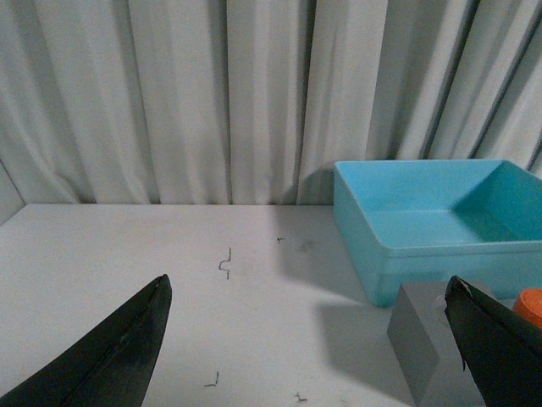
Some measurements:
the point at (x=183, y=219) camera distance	59.6 cm
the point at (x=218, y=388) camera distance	33.8 cm
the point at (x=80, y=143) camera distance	55.5 cm
